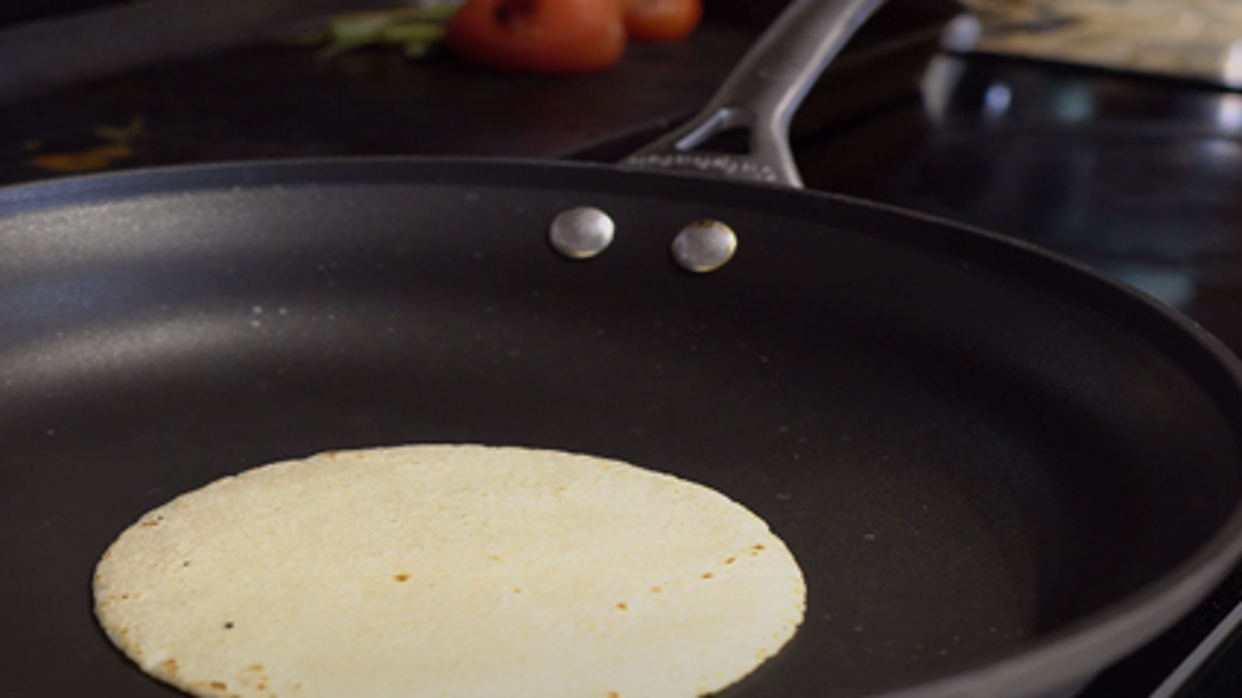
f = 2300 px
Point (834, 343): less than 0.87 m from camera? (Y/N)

Y.

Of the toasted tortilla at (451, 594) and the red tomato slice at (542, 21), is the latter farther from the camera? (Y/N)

Y.

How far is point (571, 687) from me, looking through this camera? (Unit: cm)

Estimated at 39.0 cm.

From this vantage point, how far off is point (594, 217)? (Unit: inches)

Point (594, 217) sits about 20.7 in away.

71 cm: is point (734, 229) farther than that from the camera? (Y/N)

N.

